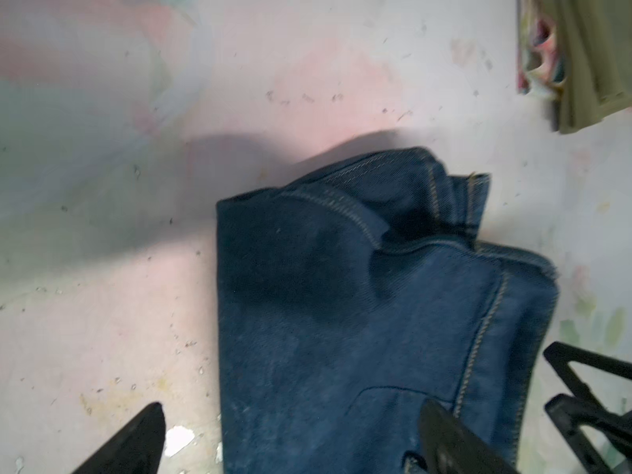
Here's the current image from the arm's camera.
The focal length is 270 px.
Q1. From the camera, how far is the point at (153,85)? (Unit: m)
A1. 0.171 m

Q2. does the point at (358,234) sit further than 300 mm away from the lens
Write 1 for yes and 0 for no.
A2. 0

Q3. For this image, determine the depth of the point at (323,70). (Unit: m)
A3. 0.219 m

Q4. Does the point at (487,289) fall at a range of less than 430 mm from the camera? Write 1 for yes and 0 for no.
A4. 1

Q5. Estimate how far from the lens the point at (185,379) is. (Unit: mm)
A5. 174 mm

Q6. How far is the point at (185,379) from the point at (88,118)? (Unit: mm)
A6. 170 mm

